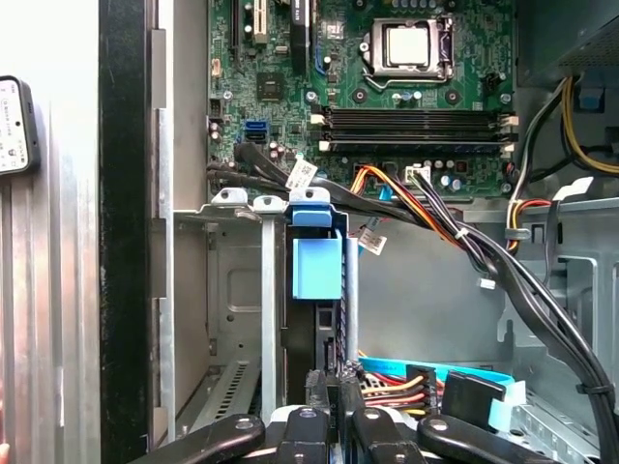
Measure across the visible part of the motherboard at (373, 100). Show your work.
Actual span ≈ 24.1 cm
Edge pixels: (209, 100), (511, 100)
Span in pixels = 511 - 209 = 302 px
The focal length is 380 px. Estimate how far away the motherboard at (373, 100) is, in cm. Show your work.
Distance = focal length * actual span / span in pixels = 380 * 24.1 / 302 = 30.3 cm
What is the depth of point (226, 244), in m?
0.319
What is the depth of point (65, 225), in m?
0.317
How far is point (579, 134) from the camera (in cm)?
32.1
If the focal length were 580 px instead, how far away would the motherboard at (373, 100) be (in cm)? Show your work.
Distance = focal length * actual span / span in pixels = 580 * 24.1 / 302 = 46.3 cm
